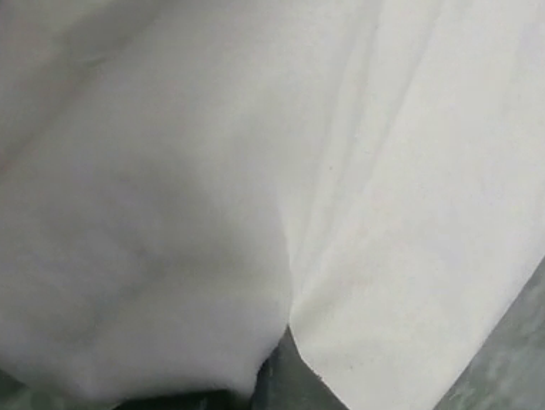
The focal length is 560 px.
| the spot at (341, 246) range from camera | 17.2 centimetres |
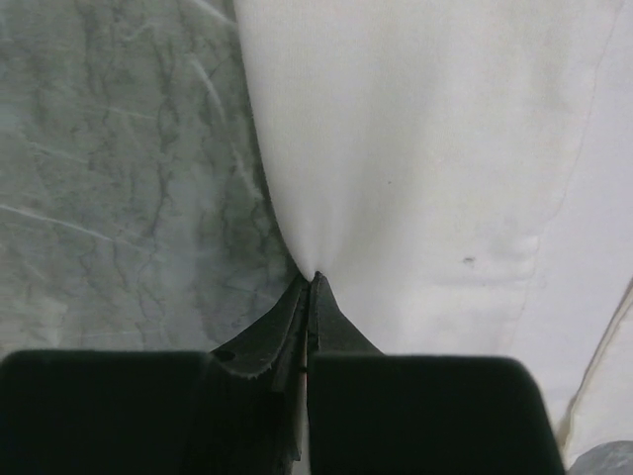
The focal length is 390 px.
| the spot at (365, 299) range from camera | 15.7 centimetres |
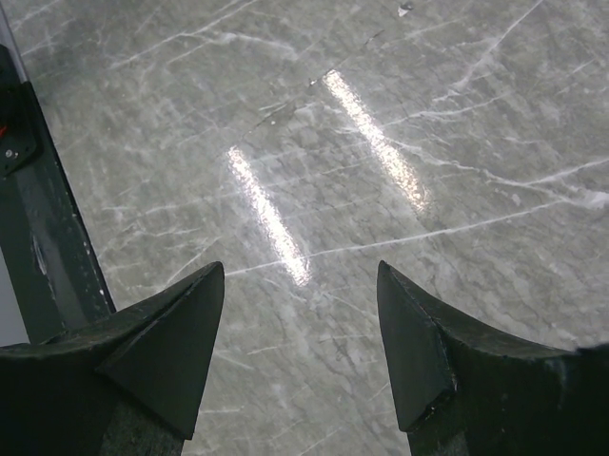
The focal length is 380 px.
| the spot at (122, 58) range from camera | 45.7 centimetres |
